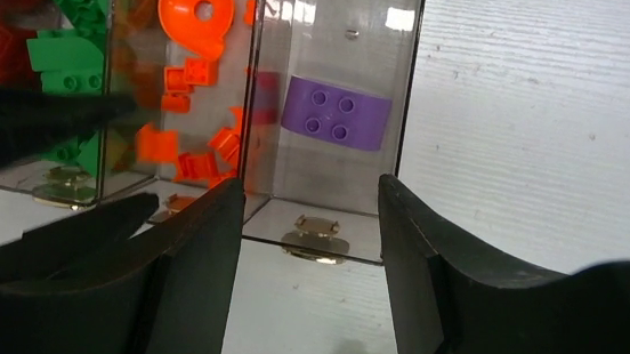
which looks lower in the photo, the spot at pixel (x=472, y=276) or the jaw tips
the spot at pixel (x=472, y=276)
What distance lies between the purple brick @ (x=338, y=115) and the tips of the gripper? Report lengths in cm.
approx 11.0 centimetres
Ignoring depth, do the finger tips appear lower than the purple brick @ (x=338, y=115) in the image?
yes
